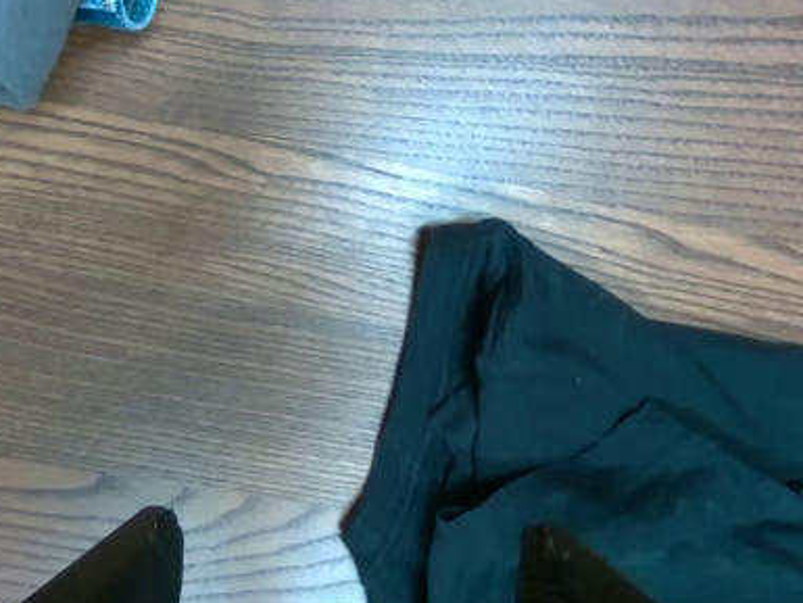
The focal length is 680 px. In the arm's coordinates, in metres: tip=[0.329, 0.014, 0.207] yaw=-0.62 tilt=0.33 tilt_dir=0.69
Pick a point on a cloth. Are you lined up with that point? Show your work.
Cloth: pixel (781, 478)
Spot straight below the gripper: (312, 311)
Gap right in the image ≈ 0.229 m
Gap up in the image ≈ -0.081 m
Image right, in the arm's axes = (cos(yaw), sin(yaw)) = (cos(-0.62), sin(-0.62)) = (0.814, -0.581)
Image up, in the arm's axes = (-sin(yaw), cos(yaw)) = (0.581, 0.814)
Move = gap right × image right + gap up × image up = 0.229 × (0.814, -0.581) + (-0.081) × (0.581, 0.814) = (0.139, -0.199) m
Goal = tip + move = (0.329, 0.014) + (0.139, -0.199) = (0.468, -0.185) m
Length of the move = √(0.139² + (-0.199)²) = 0.243 m
Lined up (within 0.02 m)? 0.243 ≥ 0.02, so no
